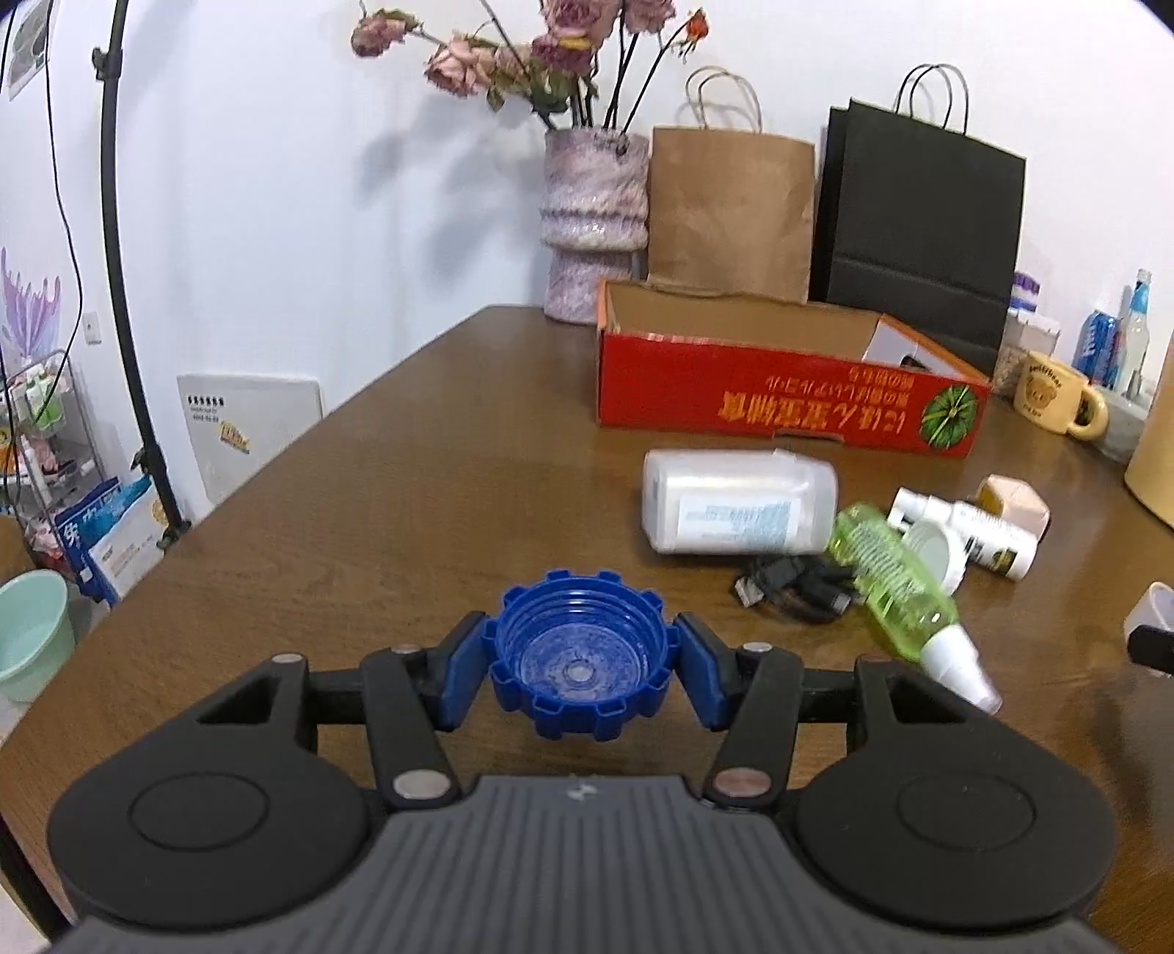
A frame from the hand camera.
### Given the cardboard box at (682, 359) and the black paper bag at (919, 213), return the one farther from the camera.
the black paper bag

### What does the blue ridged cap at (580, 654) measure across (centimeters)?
4.9 centimetres

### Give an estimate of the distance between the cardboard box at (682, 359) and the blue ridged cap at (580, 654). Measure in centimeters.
26.1 centimetres

